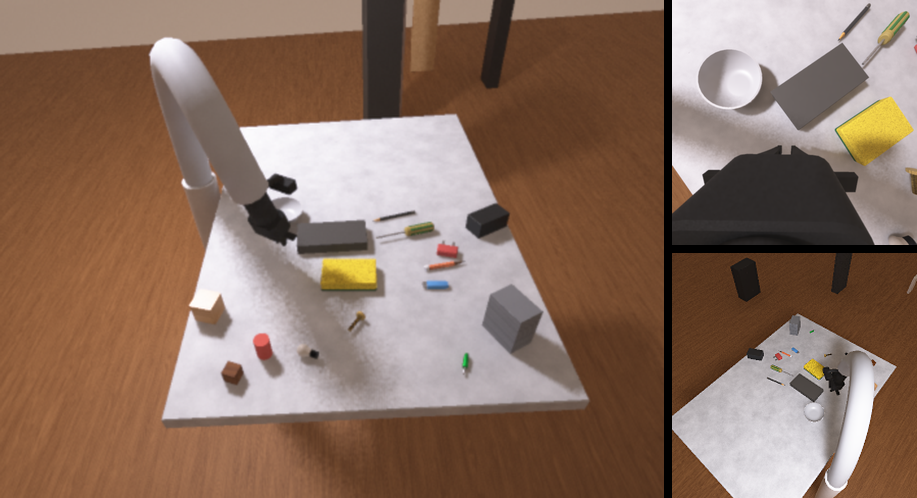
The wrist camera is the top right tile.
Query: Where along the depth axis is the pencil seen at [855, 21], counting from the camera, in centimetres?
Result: About 18.2 cm.
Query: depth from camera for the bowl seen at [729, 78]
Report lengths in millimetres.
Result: Looks like 165 mm.
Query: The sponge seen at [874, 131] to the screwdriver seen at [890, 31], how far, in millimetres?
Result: That's roughly 192 mm.
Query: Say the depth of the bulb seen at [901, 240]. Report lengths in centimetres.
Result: I'd say 15.3 cm.
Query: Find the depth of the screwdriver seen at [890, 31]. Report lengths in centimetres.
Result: Estimated at 16.8 cm.
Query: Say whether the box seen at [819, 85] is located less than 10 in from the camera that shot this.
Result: Yes.
